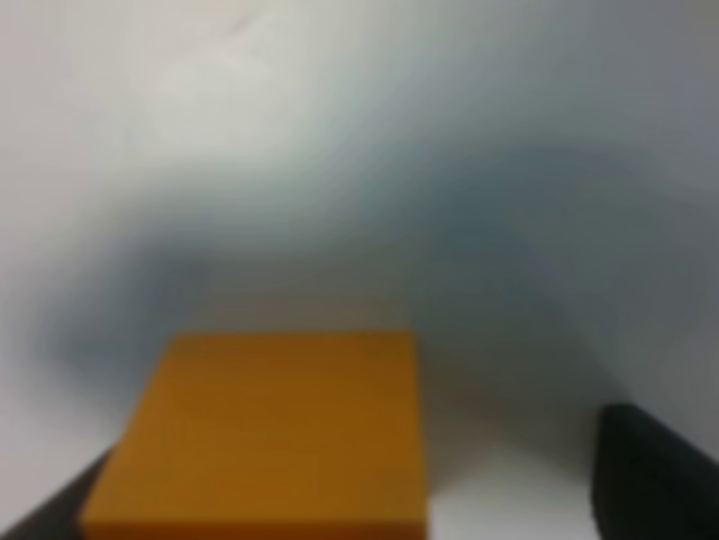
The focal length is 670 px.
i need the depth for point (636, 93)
86mm
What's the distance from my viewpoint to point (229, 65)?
91mm
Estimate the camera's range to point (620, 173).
91mm
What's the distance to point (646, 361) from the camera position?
105mm
